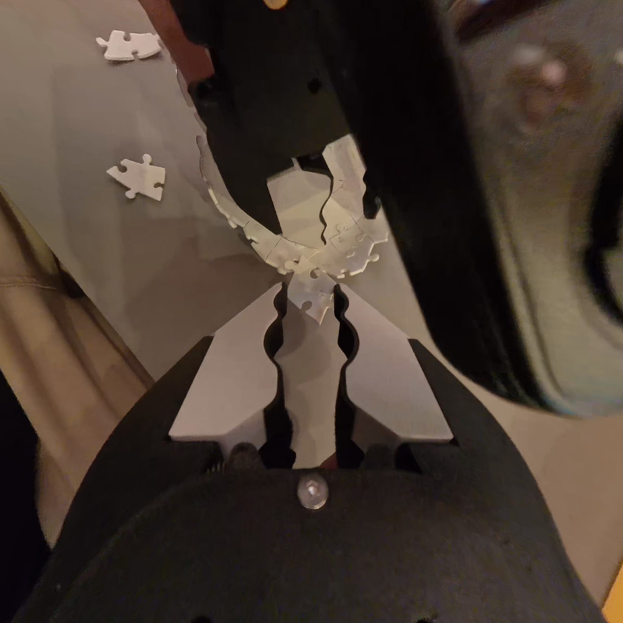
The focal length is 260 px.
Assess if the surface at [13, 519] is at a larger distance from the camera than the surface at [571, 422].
Nope
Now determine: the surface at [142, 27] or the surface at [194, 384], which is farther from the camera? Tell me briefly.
The surface at [142, 27].
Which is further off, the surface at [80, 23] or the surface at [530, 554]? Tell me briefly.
The surface at [80, 23] is further away.
